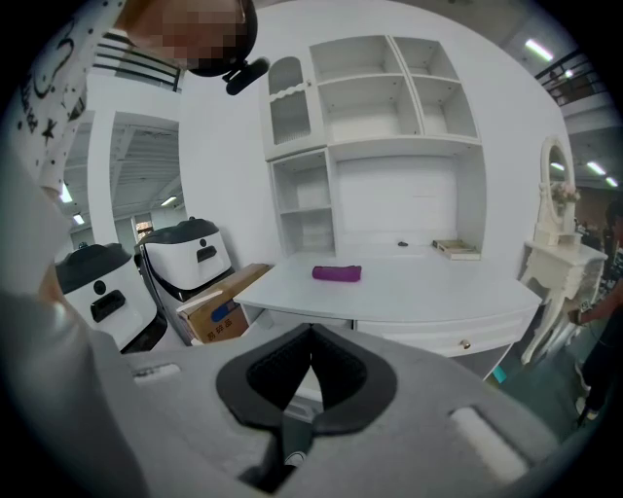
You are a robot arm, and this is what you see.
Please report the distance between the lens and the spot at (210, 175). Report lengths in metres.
1.008 metres
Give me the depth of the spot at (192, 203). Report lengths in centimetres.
118.1 centimetres
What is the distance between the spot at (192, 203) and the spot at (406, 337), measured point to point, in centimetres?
181.3 centimetres
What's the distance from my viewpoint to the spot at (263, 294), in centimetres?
45.4 centimetres
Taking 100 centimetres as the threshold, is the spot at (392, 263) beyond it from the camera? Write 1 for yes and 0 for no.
0
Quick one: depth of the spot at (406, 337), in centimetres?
29.1 centimetres
